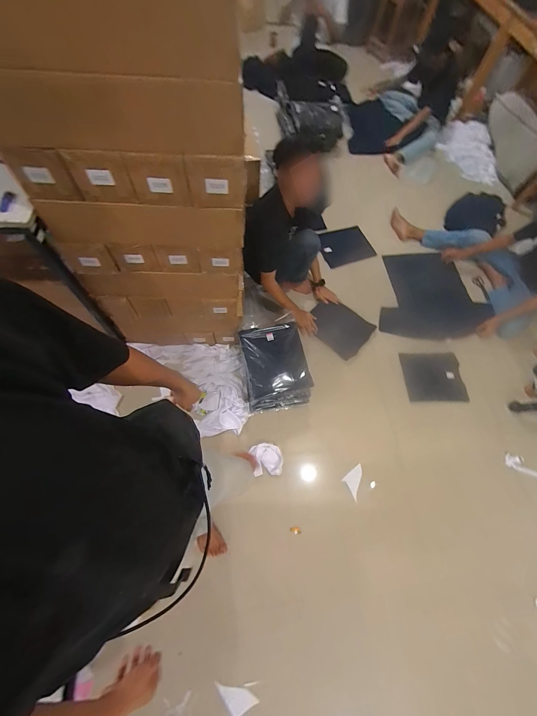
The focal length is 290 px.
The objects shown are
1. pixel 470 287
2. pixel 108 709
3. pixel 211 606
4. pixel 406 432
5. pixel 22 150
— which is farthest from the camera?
pixel 470 287

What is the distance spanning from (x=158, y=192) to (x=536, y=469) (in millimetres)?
2089

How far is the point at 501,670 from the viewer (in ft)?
3.72

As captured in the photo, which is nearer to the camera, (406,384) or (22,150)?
(22,150)

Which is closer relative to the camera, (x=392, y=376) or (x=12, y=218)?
(x=12, y=218)

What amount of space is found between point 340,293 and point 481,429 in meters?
1.10

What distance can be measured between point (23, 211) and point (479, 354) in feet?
7.29

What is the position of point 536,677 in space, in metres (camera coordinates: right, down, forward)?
(1.080, 1.289, 1.111)

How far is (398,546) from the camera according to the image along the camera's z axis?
1.33 meters

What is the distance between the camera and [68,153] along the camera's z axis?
0.77 meters

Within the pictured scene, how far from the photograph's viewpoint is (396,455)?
153.7 centimetres

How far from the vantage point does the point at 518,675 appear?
1.11 metres

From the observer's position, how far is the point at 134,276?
117.4 cm

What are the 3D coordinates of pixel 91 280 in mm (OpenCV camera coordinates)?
(-700, -305, 1190)

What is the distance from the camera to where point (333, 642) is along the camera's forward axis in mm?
1167

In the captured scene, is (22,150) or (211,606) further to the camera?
(211,606)

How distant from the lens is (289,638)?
1176 millimetres

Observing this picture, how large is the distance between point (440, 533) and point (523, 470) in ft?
1.93

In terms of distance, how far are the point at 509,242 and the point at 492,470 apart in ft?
5.13

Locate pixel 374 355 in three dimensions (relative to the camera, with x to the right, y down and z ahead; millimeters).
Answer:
(628, -12, 1730)

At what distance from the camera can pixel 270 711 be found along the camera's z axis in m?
1.06

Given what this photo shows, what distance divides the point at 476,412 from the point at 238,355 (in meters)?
1.35

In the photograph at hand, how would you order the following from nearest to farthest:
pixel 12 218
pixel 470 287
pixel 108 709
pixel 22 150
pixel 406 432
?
1. pixel 108 709
2. pixel 22 150
3. pixel 12 218
4. pixel 406 432
5. pixel 470 287
